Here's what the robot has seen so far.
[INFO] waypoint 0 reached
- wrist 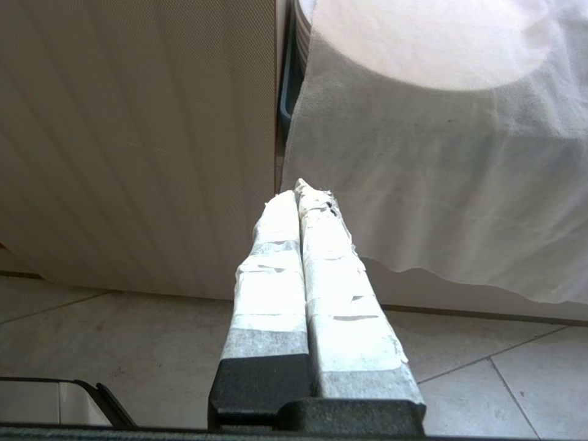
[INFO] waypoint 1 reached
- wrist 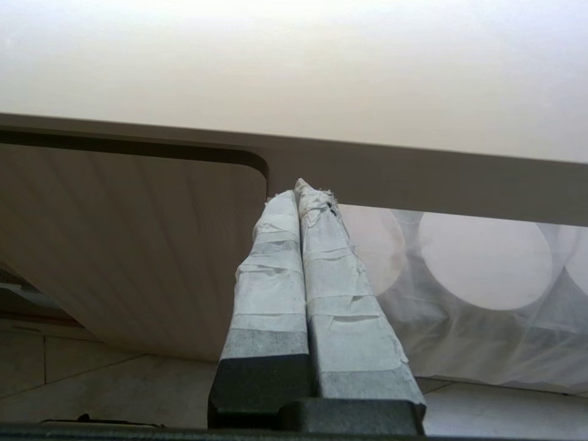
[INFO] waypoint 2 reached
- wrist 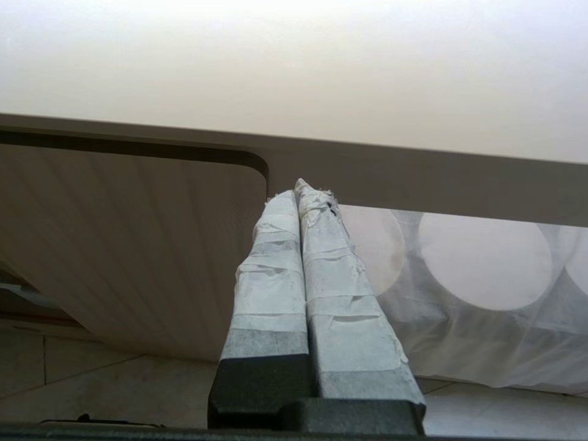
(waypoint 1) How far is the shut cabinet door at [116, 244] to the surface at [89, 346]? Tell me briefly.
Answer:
Roughly 30.4 inches.
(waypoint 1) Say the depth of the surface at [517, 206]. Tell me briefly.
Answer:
Roughly 14.4 inches.
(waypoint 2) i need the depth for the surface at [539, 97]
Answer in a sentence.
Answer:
It's about 12.9 inches away.
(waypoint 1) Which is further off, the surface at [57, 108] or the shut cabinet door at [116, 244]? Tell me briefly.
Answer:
The shut cabinet door at [116, 244], I'd say.
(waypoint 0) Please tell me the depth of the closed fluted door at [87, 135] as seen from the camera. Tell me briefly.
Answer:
About 12.8 inches.
